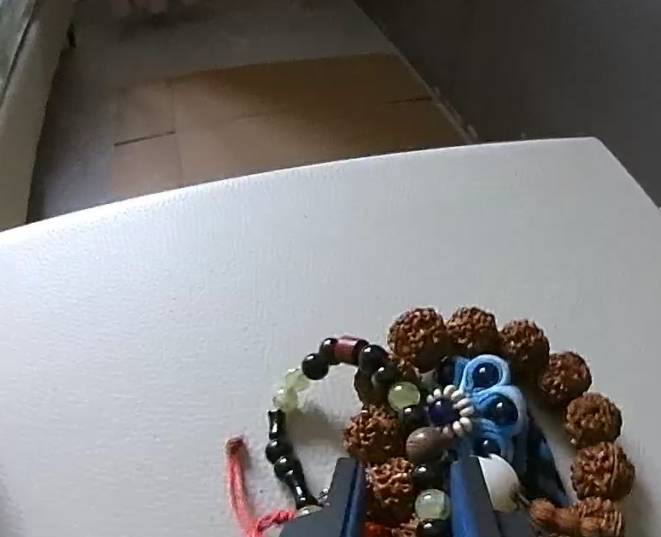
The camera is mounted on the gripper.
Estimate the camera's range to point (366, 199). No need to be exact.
21cm

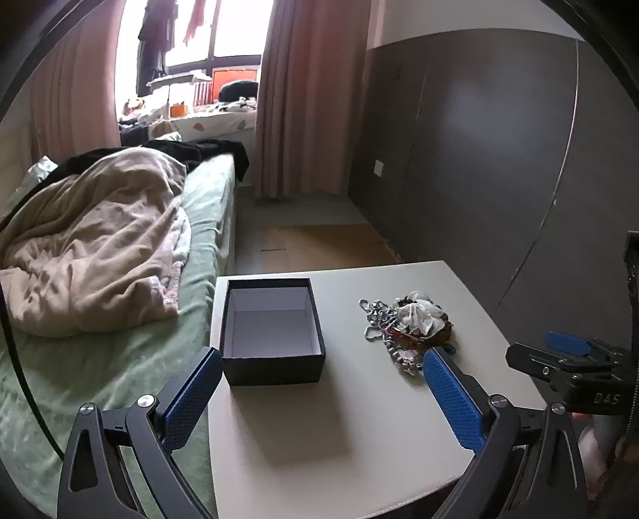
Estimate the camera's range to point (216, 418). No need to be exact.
20cm

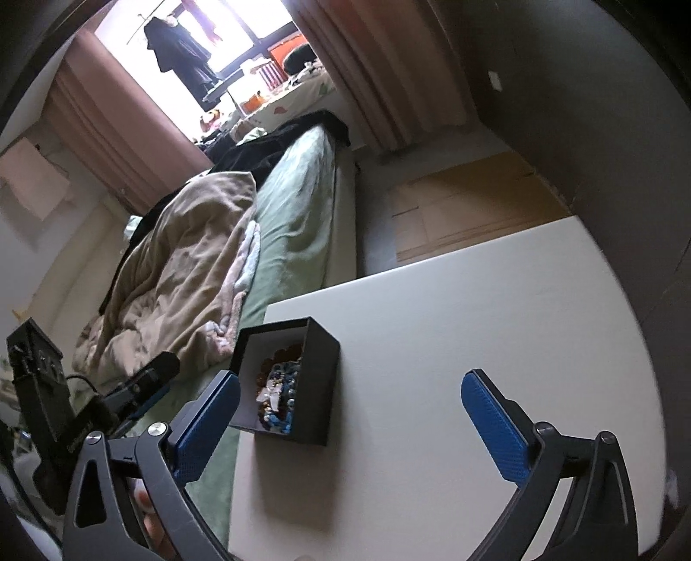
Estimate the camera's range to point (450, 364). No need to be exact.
21cm

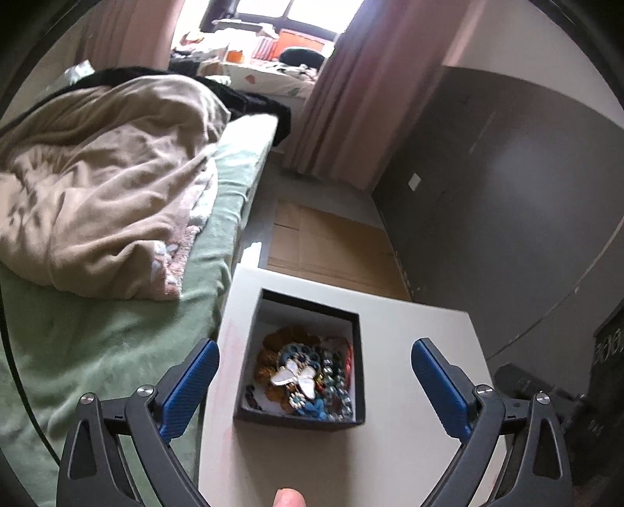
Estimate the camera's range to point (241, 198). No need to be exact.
43cm

